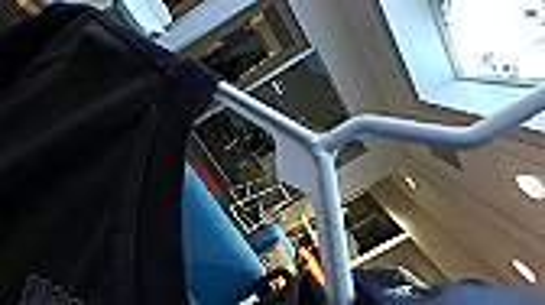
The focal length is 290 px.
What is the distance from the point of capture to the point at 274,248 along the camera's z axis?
2168 millimetres

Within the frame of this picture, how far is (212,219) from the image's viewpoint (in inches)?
53.76

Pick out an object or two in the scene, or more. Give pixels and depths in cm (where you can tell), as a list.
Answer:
- sofa (215, 244): 138.5 cm
- hanger (326, 186)
- garment (82, 163)
